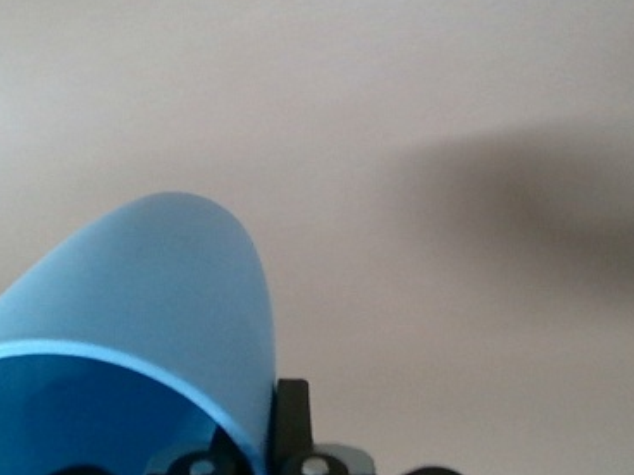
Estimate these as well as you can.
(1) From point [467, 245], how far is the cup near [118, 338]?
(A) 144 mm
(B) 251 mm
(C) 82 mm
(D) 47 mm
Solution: B
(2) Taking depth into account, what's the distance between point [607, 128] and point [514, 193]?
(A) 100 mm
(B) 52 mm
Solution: B
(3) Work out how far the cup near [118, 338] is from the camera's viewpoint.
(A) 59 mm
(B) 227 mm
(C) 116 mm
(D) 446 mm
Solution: C
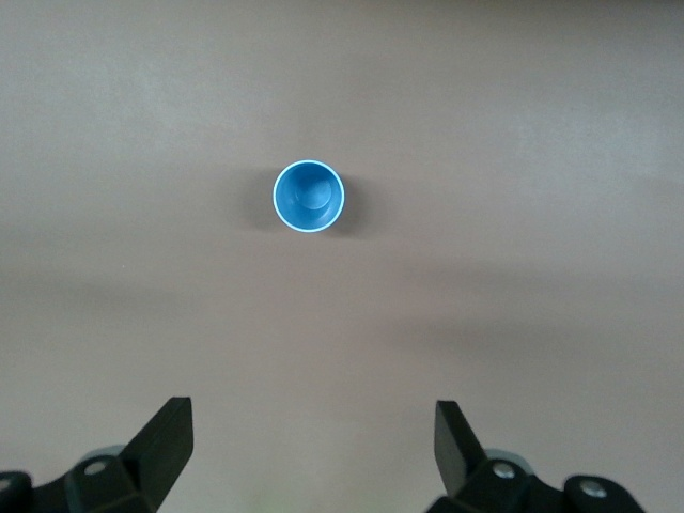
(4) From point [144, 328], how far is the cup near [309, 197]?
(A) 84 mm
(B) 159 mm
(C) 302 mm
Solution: C
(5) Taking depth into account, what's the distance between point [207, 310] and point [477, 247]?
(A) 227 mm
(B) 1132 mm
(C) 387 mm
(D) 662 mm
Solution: C
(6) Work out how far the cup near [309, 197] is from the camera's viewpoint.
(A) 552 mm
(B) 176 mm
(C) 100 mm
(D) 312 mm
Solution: A
